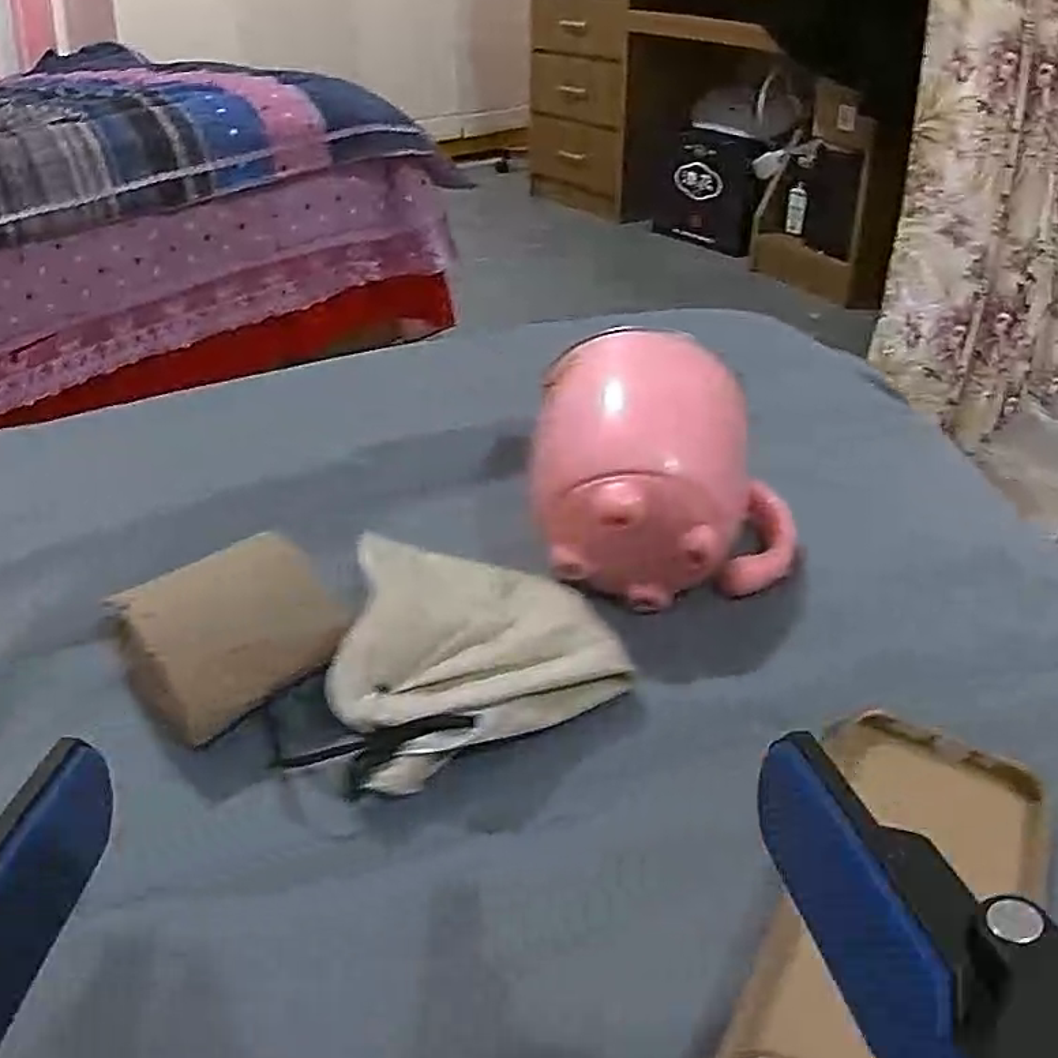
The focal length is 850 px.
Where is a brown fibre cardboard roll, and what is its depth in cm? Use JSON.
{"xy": [213, 637], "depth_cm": 23.0}
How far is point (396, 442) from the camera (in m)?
0.331
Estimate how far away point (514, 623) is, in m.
0.248
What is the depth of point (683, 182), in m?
2.073
